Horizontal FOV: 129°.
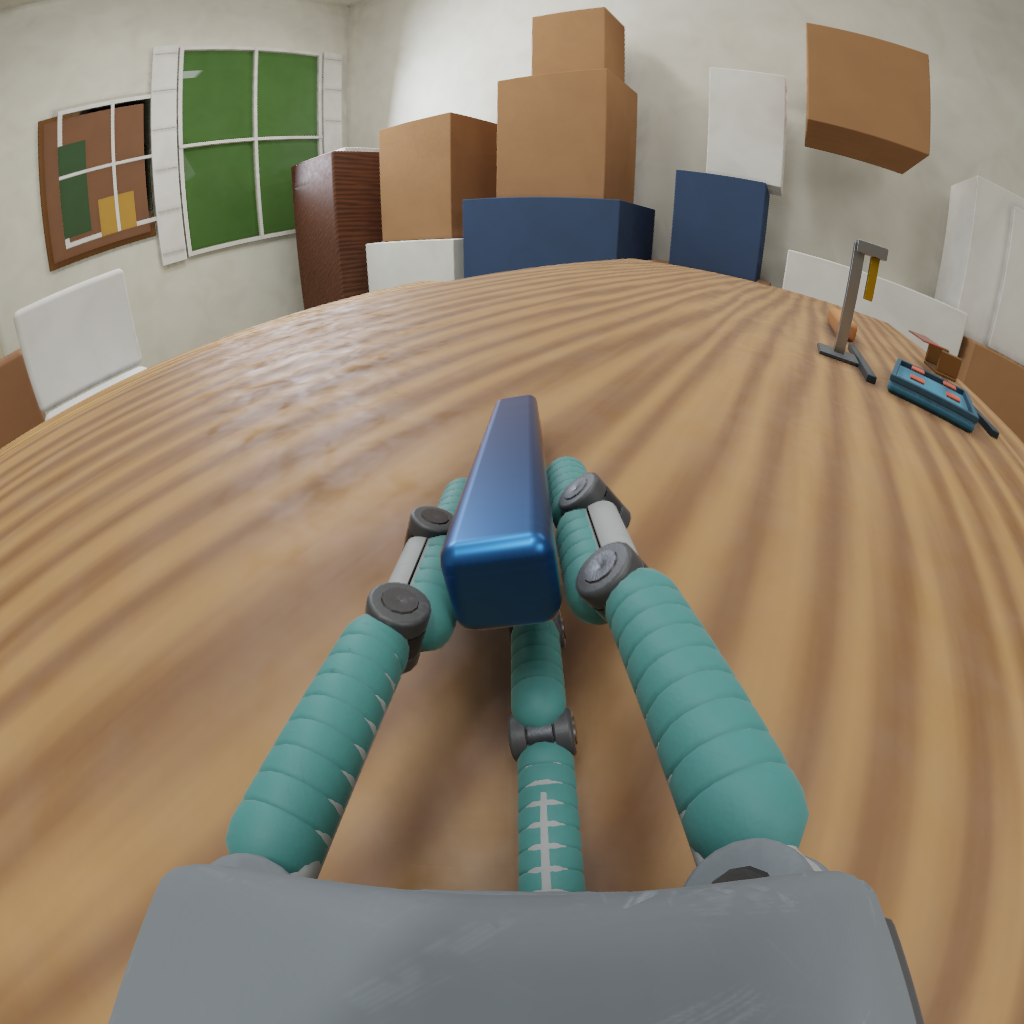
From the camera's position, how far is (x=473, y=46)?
9.786 feet

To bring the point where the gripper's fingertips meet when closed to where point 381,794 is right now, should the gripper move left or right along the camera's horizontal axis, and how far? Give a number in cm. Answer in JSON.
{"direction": "left", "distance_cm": 4.1}

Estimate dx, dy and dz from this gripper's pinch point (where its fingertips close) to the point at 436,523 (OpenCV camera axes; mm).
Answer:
(-25, -2, -34)

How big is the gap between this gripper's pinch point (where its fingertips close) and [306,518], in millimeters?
119

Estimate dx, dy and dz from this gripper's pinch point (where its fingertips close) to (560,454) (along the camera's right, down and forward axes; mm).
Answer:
(26, -40, 102)

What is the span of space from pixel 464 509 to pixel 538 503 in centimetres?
1.9

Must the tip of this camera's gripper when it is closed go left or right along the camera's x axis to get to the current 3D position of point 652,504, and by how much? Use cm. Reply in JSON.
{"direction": "right", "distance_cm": 7.0}

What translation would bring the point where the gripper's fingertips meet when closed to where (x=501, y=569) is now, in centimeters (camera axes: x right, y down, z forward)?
(-0.5, 0.7, -7.1)

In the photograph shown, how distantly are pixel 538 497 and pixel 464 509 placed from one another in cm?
1.9

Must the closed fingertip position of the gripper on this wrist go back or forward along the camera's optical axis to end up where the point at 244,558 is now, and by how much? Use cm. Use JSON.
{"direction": "forward", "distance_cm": 2.3}

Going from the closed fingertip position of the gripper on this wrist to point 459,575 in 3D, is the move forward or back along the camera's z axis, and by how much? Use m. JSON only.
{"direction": "back", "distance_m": 0.070}

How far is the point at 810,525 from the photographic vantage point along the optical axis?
214mm

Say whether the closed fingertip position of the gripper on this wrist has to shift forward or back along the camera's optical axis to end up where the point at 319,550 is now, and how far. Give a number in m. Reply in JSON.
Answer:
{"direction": "forward", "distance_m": 0.030}

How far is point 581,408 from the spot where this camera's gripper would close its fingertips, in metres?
0.186

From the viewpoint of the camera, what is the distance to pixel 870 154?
1.681 metres

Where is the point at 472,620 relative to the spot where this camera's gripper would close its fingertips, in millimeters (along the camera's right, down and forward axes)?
(-12, 19, -65)

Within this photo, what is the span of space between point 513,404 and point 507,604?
0.168 metres

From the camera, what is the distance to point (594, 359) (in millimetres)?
429

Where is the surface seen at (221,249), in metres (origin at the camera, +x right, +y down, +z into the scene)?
(-3.274, -2.959, 3.791)

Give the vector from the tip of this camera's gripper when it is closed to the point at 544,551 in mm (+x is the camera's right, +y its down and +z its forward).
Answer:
(4, 3, -72)
